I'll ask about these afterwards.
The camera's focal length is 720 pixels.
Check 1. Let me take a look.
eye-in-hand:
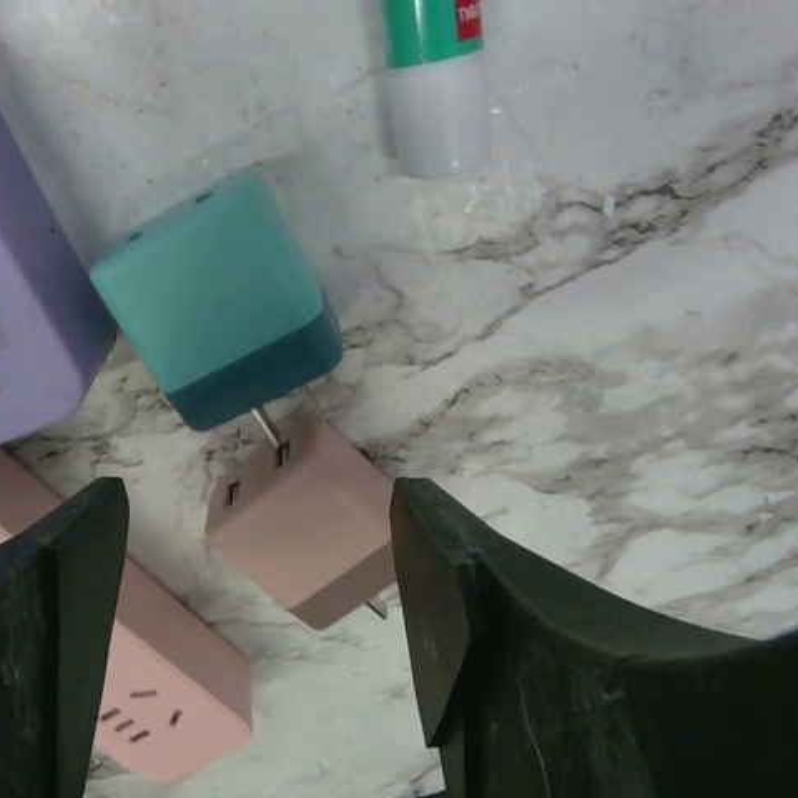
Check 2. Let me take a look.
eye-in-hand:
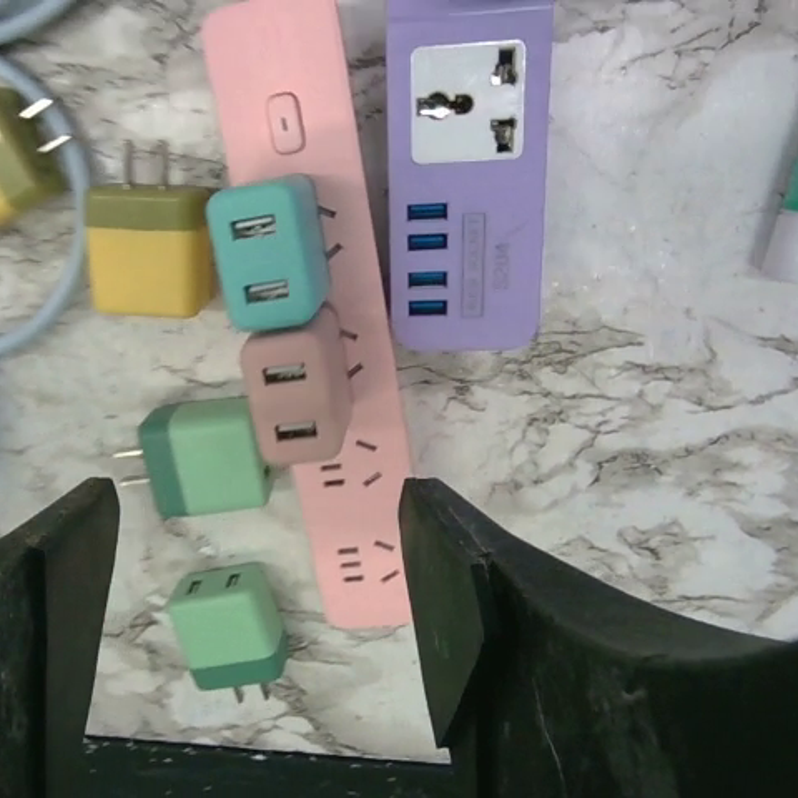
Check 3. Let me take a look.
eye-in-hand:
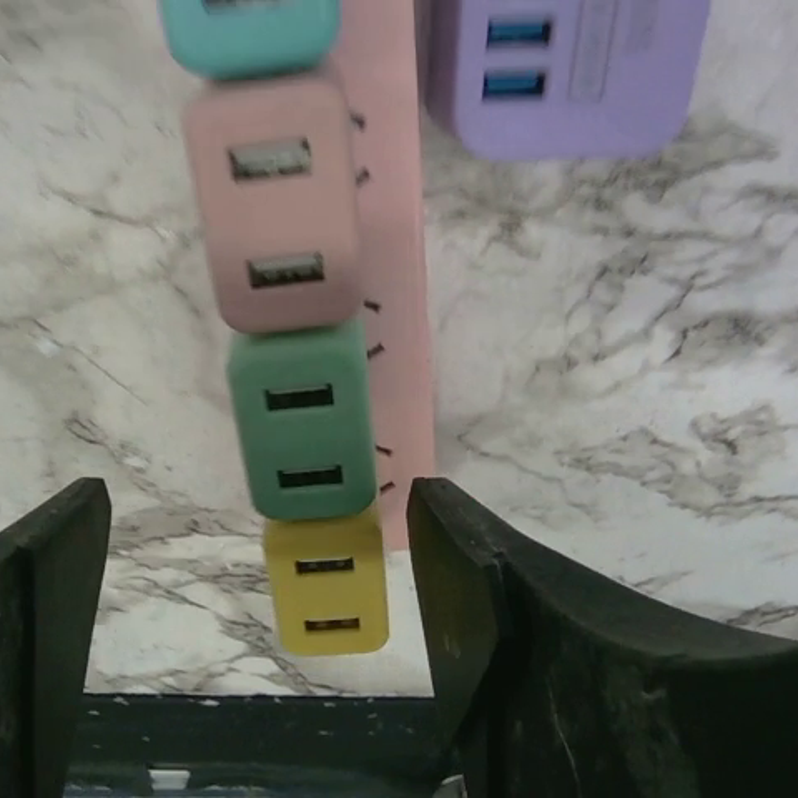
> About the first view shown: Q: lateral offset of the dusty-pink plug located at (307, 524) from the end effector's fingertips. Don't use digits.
Ten millimetres to the right
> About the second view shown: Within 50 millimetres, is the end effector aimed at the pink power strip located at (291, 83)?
Yep
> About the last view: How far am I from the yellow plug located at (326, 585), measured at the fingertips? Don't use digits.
Twenty-six millimetres
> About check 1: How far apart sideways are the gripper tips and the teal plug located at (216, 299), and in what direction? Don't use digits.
Nine millimetres to the left
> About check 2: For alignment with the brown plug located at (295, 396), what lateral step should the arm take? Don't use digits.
Eight millimetres to the right
